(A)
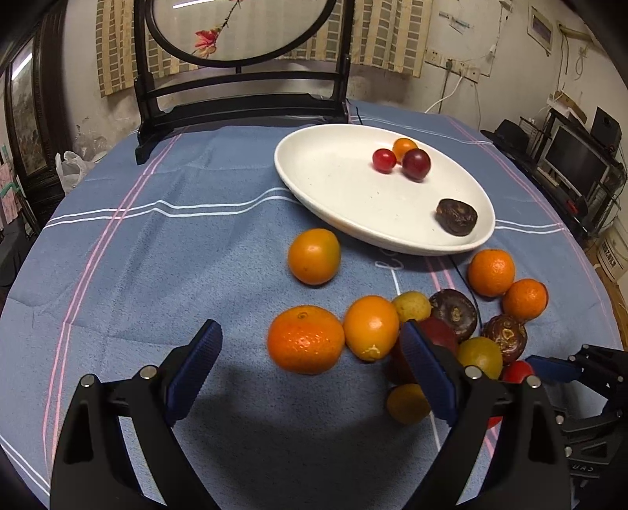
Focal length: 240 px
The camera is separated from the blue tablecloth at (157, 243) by 18.6 cm.
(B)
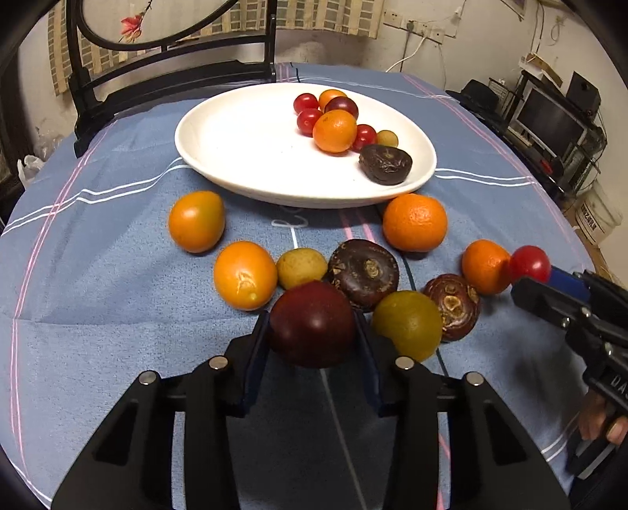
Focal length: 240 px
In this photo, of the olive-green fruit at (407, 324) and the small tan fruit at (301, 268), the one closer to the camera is the olive-green fruit.
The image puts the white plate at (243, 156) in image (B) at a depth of 19.9 cm.
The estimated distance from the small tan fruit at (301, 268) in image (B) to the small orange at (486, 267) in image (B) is 12.0 cm.
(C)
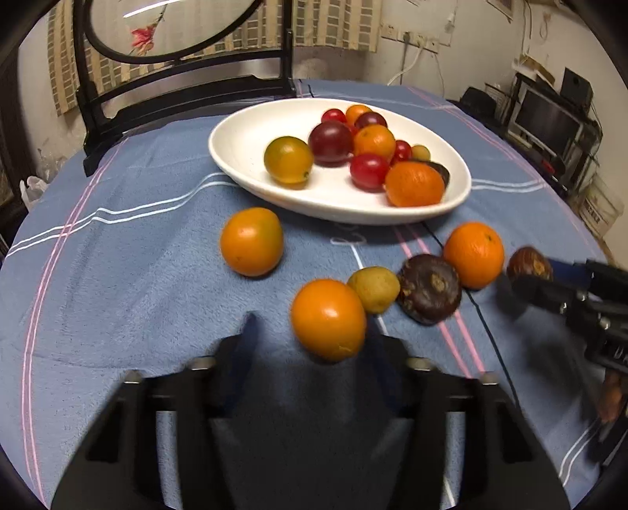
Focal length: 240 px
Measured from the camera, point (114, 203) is 17.9 cm away.
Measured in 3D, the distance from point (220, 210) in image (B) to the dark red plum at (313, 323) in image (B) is 9.4 cm.
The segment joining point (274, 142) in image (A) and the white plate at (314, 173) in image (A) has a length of 12.4 cm.
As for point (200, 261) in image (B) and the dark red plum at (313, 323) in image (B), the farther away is point (200, 261) in image (B).
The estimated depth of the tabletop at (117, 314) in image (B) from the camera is 11.4 cm.
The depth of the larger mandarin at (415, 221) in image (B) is 13.9 cm.
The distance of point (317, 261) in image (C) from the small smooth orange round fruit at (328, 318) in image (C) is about 5.7 cm.
